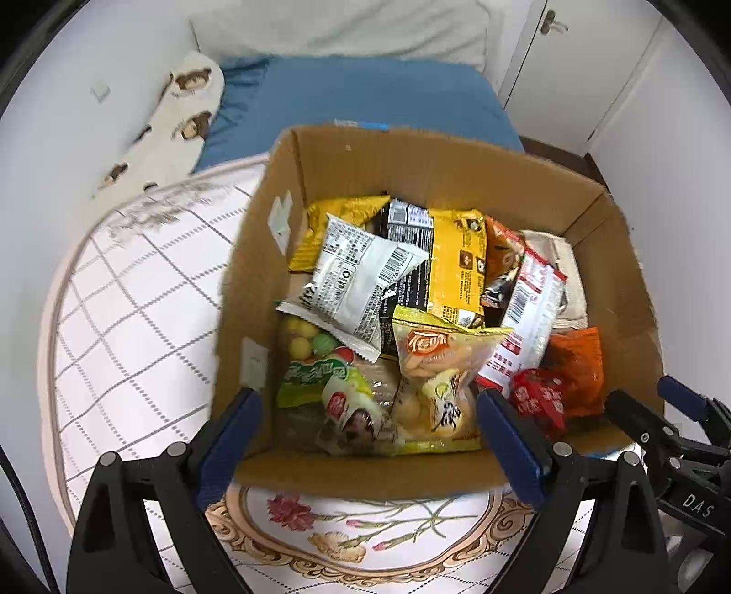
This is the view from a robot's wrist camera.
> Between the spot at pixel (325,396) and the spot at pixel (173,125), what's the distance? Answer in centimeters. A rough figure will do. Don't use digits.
One hundred eighteen centimetres
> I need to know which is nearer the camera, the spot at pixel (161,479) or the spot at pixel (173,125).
The spot at pixel (161,479)
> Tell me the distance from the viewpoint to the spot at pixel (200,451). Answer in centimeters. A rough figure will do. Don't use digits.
Seven centimetres
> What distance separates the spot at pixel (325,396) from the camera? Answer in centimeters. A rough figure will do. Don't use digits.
Nineteen centimetres
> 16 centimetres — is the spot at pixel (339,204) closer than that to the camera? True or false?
False
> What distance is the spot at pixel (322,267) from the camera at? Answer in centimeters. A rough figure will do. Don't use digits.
Nineteen centimetres
